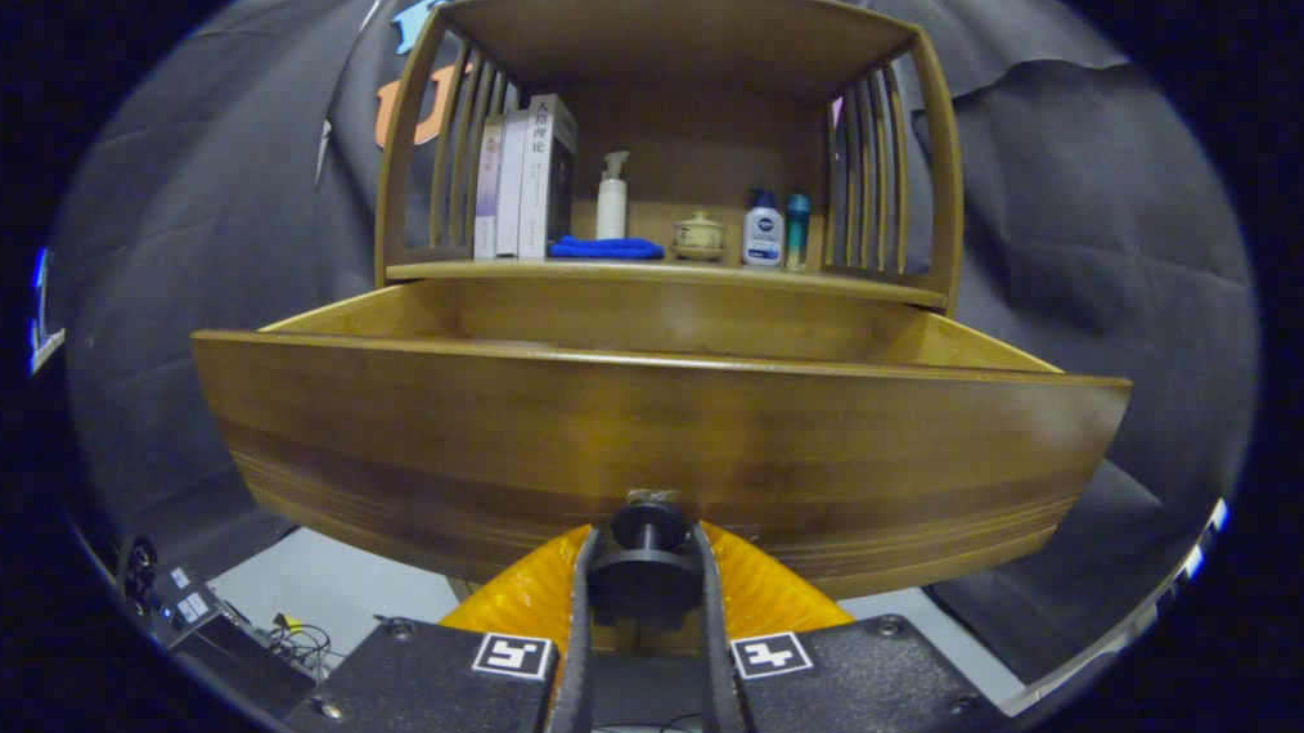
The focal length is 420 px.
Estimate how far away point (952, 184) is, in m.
0.267
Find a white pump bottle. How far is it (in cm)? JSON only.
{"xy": [612, 194], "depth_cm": 58.1}
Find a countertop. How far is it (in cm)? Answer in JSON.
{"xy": [666, 273], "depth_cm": 32.1}
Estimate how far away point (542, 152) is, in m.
0.455
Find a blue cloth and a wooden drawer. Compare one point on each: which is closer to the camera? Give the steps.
Blue cloth: at (606, 247), depth ≈ 51.5 cm
Wooden drawer: at (660, 449), depth ≈ 13.5 cm
Depths: 13.5 < 51.5
Closer: wooden drawer
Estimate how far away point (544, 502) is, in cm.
13.9
